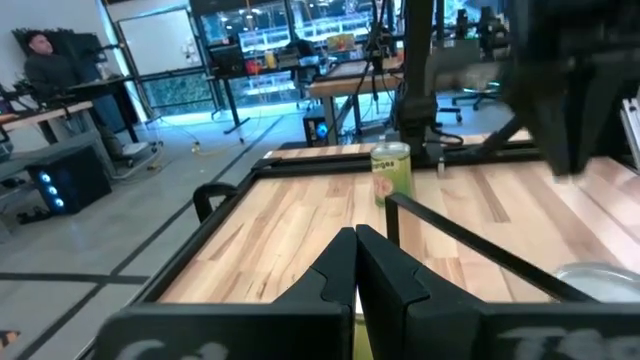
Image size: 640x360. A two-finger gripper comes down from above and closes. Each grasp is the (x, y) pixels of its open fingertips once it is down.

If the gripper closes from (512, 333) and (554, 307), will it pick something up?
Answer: No

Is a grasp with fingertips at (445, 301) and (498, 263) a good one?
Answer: Yes

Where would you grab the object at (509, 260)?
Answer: [[432, 274], [467, 254]]

